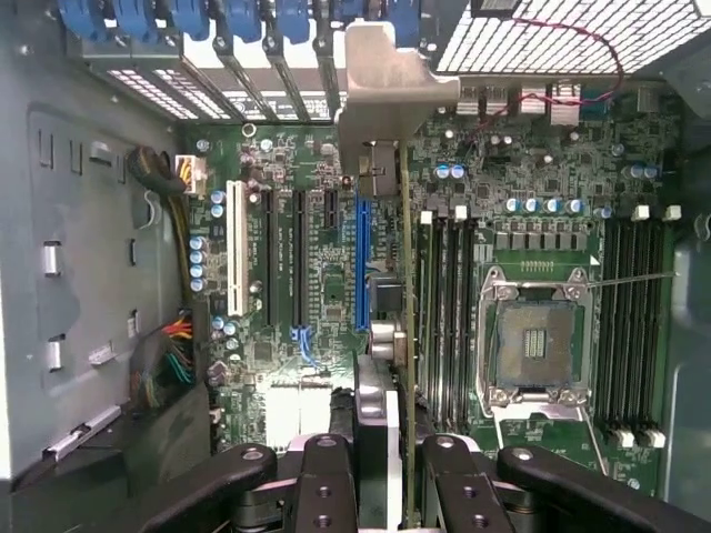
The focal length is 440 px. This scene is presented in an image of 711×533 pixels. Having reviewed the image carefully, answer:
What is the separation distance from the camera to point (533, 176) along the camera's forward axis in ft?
0.934

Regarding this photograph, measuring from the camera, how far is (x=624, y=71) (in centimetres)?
23.8

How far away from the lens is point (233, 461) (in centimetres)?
9.6

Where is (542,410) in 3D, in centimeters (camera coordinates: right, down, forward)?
(12.4, 9.1, 28.6)

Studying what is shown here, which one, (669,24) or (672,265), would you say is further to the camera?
(672,265)

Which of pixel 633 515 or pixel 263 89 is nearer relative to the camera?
pixel 633 515

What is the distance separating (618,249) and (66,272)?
31.3cm

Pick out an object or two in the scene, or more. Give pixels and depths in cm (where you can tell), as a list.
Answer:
- gpu [408, 333]
- empty CPU socket [533, 344]: 29.2 cm

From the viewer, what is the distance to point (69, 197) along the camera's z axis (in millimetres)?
183

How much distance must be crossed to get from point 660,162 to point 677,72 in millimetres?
74

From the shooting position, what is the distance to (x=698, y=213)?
26.7 cm

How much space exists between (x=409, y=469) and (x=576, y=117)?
0.756 ft

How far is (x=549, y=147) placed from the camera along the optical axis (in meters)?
0.283

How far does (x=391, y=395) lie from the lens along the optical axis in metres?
0.124

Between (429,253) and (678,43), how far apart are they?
0.519ft

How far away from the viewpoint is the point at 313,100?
239 millimetres

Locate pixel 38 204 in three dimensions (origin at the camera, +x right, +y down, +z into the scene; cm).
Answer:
(-12.0, -2.5, 16.5)

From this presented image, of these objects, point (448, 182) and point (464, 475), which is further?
point (448, 182)
